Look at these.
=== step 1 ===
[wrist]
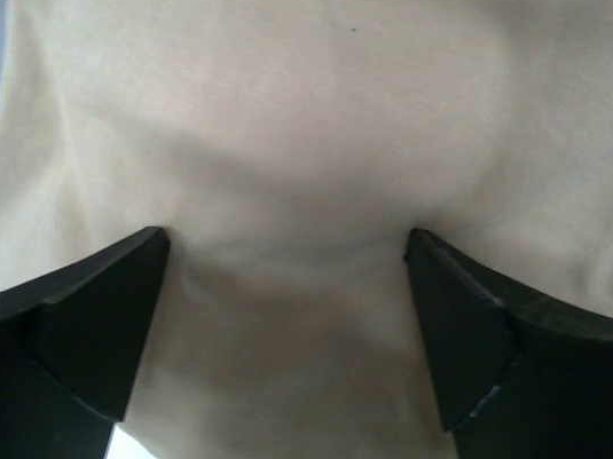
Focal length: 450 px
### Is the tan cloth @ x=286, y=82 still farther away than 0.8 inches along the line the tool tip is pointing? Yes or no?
Yes.

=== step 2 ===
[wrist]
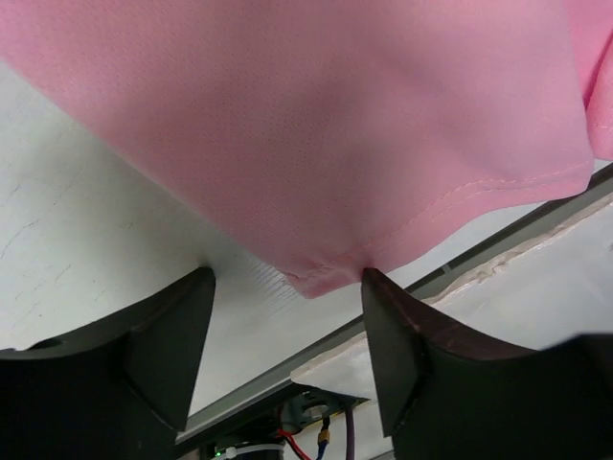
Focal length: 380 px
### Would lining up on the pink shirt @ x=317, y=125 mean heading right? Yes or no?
Yes.

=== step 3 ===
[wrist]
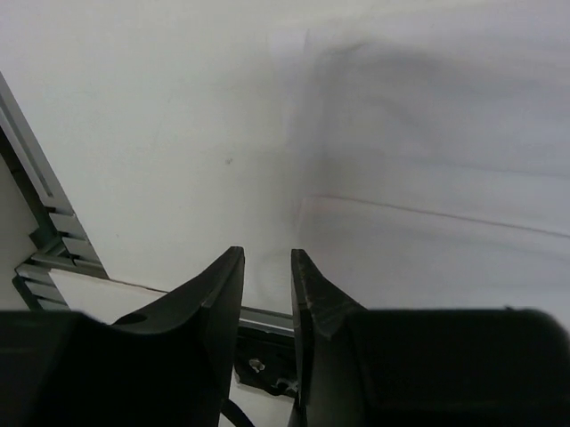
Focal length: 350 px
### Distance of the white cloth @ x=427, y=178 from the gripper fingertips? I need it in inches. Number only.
3.6

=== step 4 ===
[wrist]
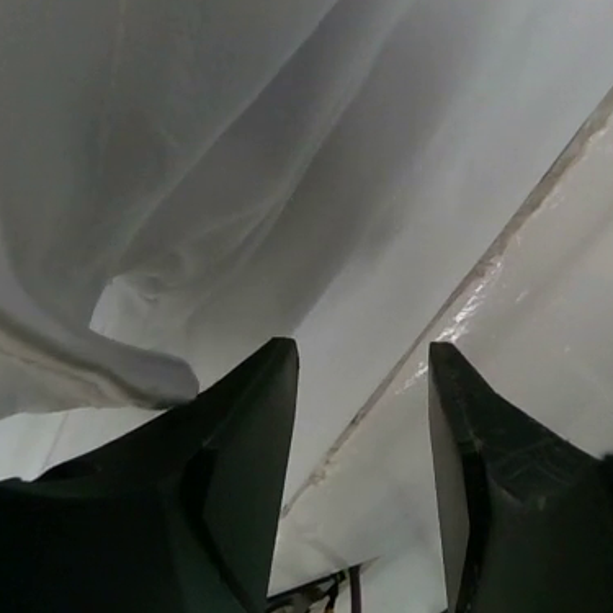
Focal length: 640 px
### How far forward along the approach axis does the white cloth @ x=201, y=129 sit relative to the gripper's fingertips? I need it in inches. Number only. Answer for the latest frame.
0.6

